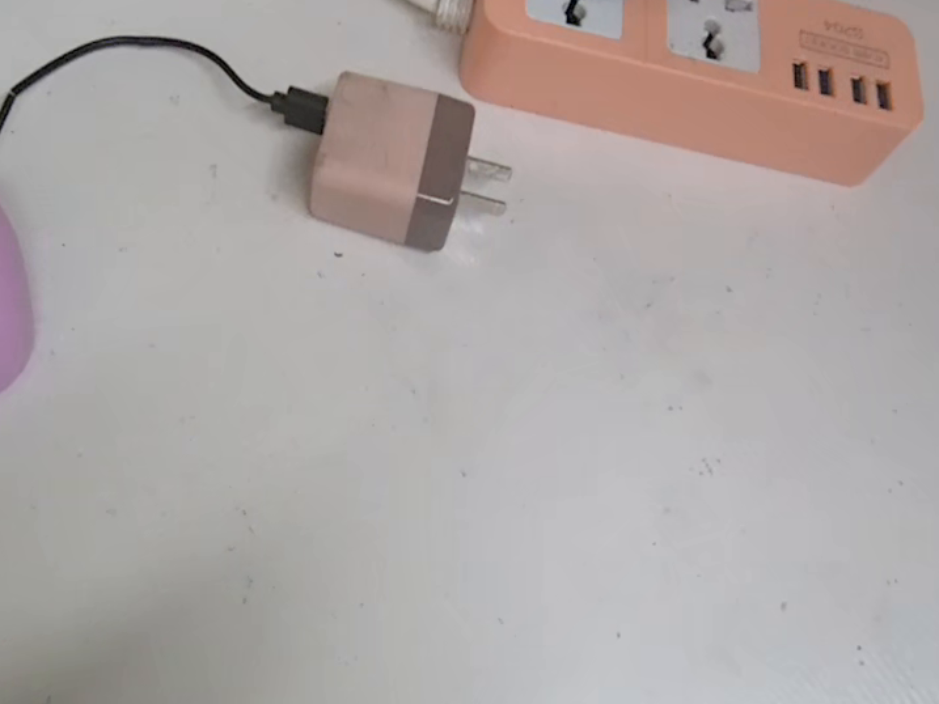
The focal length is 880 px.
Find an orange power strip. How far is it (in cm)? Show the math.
Pixel: (717, 62)
Edges: (475, 6), (921, 110)
Apparent span = sqrt((921 - 475)**2 + (110 - 6)**2) = 458 px
Real span ~ 15.7 cm
Depth = focal length * real span / apparent span = 880 * 15.7 / 458 = 30.2 cm
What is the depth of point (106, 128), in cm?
28.0
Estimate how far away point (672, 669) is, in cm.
25.2
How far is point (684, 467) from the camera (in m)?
0.274
